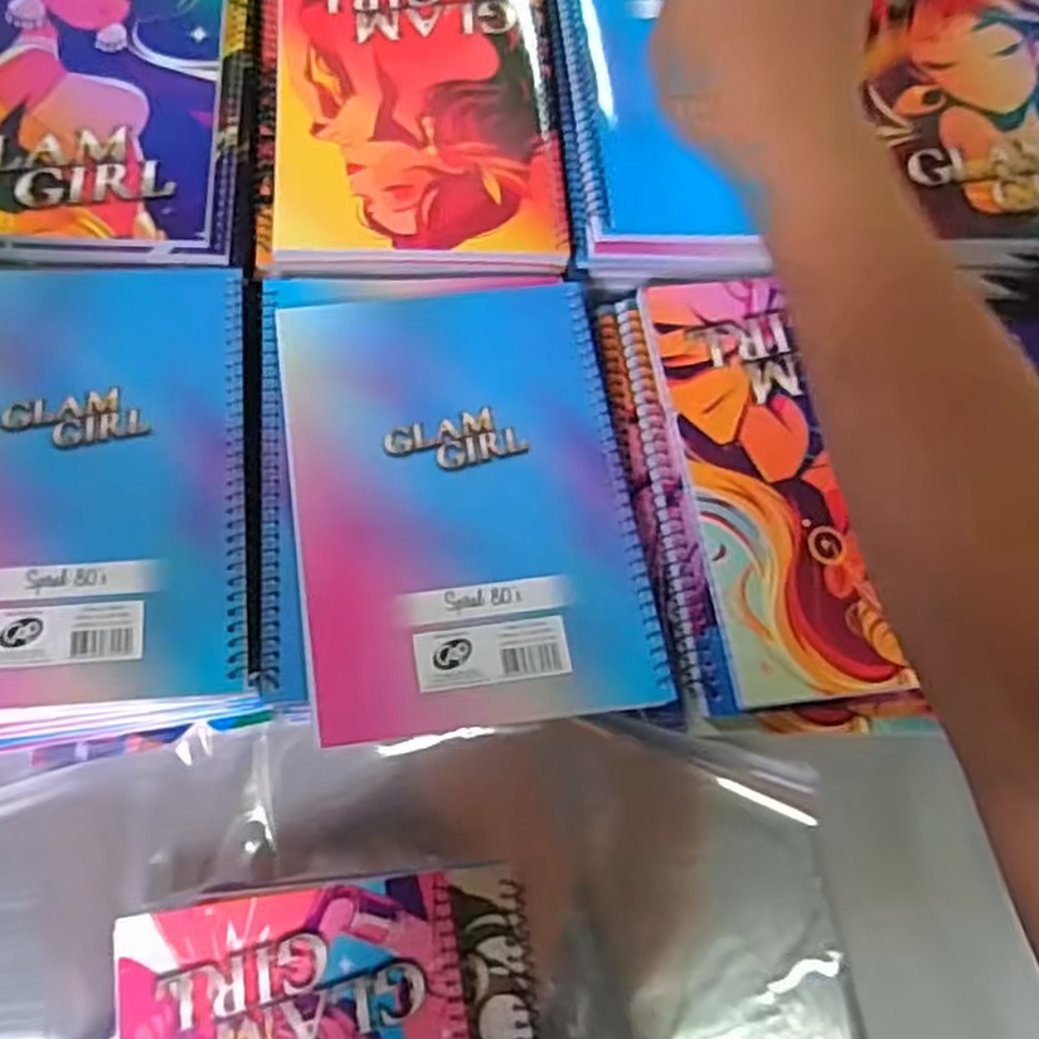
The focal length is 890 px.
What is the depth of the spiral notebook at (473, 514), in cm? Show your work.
Endpoints: (450, 292), (495, 727)
Real span ≈ 19.1 cm
Span in the image = √((495 − 450)² + (727 − 292)²) = 437 px
Depth = focal length × real span ÷ span in the image = 890 × 19.1 ÷ 437 = 38.9 cm
